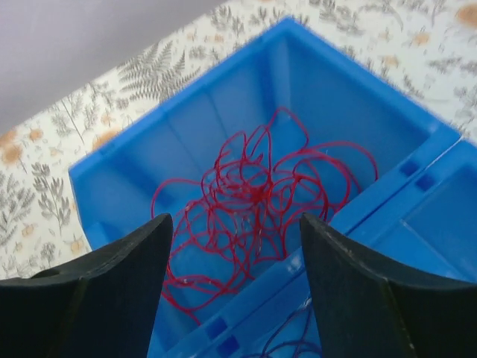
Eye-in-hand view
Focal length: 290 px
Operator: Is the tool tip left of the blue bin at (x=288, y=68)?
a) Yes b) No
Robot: a
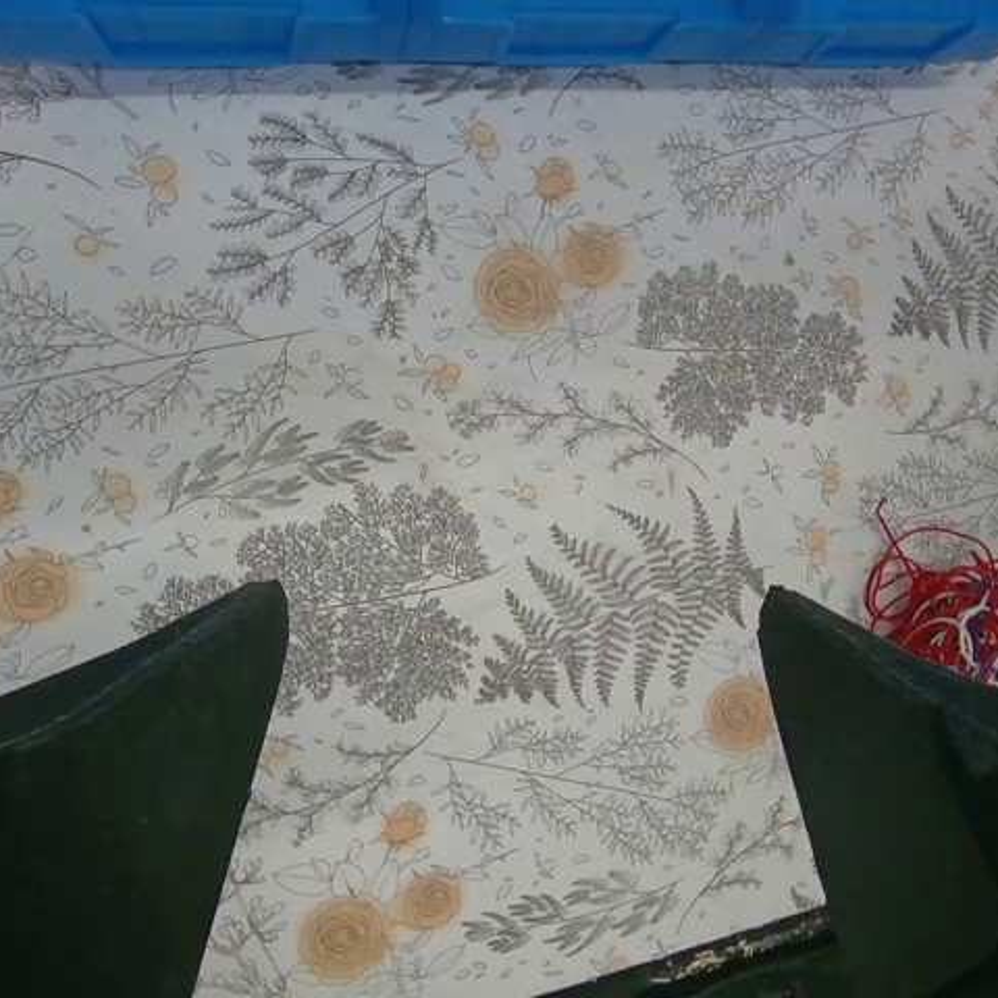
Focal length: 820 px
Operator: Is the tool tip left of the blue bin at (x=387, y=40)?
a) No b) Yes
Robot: a
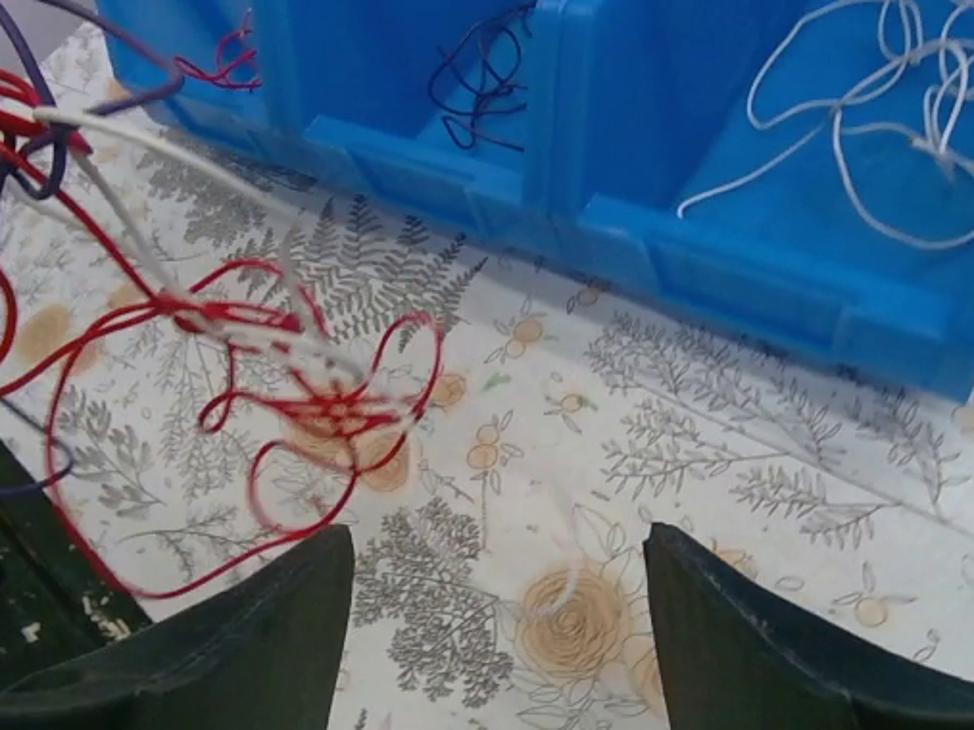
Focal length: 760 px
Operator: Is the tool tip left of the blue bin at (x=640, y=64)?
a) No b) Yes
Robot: b
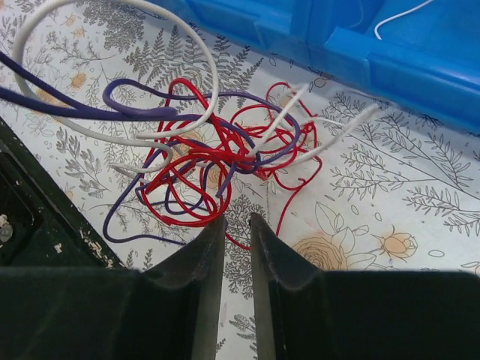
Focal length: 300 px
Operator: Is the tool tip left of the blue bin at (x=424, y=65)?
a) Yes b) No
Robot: a
